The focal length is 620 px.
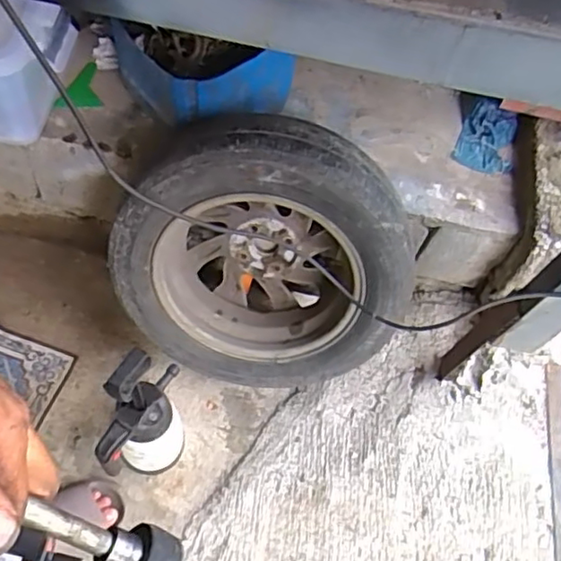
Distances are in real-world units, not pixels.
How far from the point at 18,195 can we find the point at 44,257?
0.189 m

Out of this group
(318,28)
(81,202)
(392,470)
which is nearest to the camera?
(318,28)

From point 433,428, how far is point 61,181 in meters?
0.897

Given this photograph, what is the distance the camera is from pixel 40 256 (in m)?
1.472

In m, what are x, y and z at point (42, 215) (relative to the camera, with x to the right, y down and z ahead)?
(-0.543, -0.148, 1.422)

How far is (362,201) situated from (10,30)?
1.979ft

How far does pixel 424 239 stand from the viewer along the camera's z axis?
128.1cm

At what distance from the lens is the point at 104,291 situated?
4.721ft

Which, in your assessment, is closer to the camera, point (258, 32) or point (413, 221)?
point (258, 32)

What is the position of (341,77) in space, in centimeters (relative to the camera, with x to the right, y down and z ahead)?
(13.6, -45.0, 136.9)

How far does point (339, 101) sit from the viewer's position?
131.0cm

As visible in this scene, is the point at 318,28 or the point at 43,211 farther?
the point at 43,211

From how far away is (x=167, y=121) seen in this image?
1121 millimetres

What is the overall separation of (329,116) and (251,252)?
334 mm

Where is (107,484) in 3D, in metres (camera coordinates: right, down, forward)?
(-0.330, 0.389, 1.198)

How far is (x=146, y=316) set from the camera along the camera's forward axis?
3.913 ft

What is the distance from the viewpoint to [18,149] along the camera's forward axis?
1198mm

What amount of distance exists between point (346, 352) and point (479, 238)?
1.164ft

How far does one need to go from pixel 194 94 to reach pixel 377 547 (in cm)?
86.4

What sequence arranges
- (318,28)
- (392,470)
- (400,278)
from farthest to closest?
1. (392,470)
2. (400,278)
3. (318,28)

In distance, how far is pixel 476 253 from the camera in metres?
1.290

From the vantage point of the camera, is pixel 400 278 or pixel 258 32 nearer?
pixel 258 32

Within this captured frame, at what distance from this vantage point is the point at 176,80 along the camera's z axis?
3.361ft
